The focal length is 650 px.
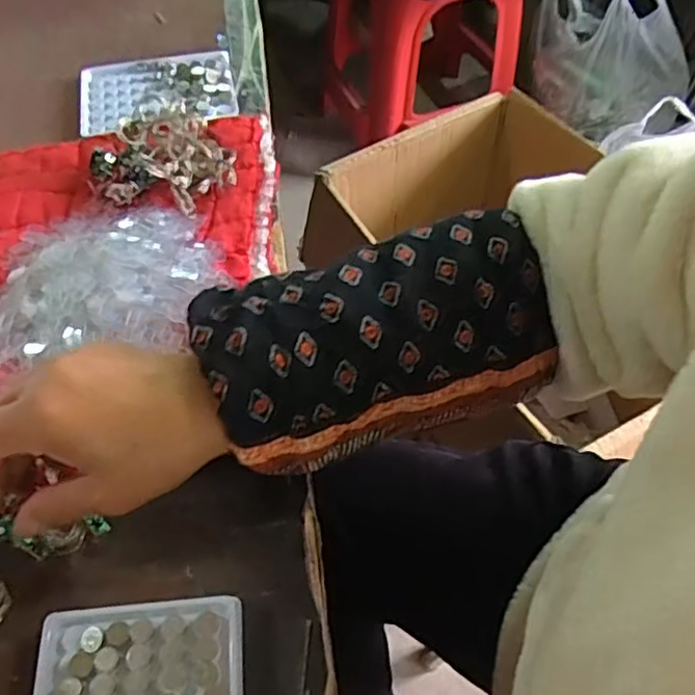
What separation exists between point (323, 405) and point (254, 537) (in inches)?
4.27

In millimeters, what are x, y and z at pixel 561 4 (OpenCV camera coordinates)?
(455, -729, 1425)

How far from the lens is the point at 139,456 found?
284 millimetres

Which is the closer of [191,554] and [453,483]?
[191,554]

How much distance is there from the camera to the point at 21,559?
13.53 inches

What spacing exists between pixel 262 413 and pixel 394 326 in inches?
2.89

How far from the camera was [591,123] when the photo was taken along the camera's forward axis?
58.96 inches

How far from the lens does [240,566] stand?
0.34 meters

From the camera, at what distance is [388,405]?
313 mm

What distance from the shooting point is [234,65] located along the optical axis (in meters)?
0.60

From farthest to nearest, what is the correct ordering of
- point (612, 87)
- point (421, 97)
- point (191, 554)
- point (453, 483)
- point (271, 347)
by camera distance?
point (421, 97) → point (612, 87) → point (453, 483) → point (191, 554) → point (271, 347)

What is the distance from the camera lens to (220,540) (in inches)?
14.04

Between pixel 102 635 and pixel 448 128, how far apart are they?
0.77 m

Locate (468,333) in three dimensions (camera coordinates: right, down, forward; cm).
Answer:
(5.8, -0.6, 31.3)

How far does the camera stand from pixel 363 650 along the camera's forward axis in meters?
0.70

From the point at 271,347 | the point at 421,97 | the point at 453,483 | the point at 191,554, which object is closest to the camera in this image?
the point at 271,347

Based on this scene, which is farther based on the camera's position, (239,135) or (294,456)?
(239,135)

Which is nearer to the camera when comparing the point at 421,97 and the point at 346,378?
the point at 346,378

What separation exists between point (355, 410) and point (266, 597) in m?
0.11

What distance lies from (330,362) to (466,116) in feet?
2.27

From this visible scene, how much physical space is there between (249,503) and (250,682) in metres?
0.10

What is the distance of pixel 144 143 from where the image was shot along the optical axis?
490 millimetres

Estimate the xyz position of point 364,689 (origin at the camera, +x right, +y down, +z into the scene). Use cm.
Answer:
(1.9, 38.3, 71.5)
